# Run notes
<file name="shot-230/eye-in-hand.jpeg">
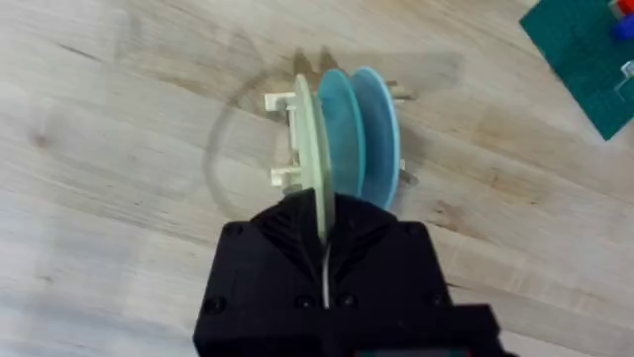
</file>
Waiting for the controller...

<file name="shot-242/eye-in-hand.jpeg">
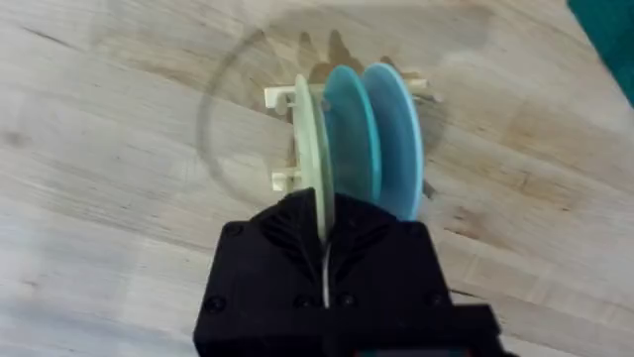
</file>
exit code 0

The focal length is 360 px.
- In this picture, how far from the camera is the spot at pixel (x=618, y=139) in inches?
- 12.9 in
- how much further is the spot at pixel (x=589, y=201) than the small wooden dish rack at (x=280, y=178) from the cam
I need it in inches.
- 2.0 in
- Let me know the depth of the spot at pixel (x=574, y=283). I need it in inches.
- 14.7 in
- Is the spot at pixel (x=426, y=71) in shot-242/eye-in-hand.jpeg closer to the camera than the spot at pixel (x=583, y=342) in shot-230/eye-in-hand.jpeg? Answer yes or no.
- Yes
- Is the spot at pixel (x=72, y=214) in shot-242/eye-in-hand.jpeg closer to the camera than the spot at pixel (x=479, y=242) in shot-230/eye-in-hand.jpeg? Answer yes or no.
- Yes
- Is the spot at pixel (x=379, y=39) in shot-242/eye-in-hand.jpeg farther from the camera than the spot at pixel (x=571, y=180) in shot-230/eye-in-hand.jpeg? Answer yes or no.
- No
